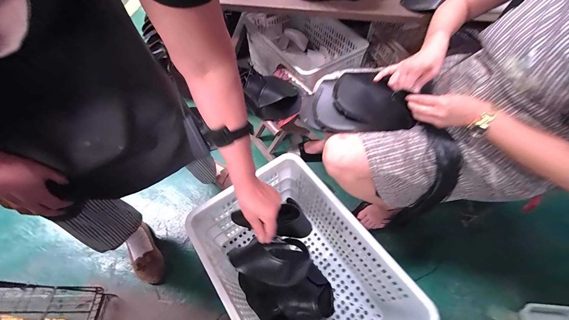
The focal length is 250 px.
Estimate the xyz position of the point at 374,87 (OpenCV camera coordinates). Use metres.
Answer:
(0.208, -0.167, 0.568)

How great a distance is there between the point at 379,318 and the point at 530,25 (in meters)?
0.793

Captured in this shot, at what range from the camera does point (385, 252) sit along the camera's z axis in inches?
22.41

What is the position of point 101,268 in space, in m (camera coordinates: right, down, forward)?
(-0.622, 0.370, 0.837)

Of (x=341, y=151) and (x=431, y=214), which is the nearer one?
(x=341, y=151)

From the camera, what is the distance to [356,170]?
536 millimetres

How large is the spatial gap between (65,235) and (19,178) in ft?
2.128

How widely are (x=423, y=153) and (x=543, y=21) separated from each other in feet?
0.943

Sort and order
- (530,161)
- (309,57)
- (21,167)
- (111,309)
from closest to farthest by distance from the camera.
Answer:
(21,167) → (530,161) → (111,309) → (309,57)

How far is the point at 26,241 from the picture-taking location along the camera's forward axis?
0.884 metres

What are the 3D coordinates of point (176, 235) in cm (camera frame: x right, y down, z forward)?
(-38.9, 27.4, 89.2)

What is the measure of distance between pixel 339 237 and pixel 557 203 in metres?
0.882

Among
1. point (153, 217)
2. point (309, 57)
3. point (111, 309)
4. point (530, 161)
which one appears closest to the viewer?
point (530, 161)

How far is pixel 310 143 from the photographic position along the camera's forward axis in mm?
1036

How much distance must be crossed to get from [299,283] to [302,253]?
27.5 cm

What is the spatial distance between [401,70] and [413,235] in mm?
541

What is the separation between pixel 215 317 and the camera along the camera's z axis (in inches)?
29.81

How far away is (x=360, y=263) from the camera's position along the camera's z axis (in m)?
0.707

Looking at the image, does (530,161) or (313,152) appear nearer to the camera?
(530,161)

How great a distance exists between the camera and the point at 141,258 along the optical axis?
0.802 m

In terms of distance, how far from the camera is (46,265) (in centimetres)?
83.9

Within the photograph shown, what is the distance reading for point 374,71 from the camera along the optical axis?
2.041 ft
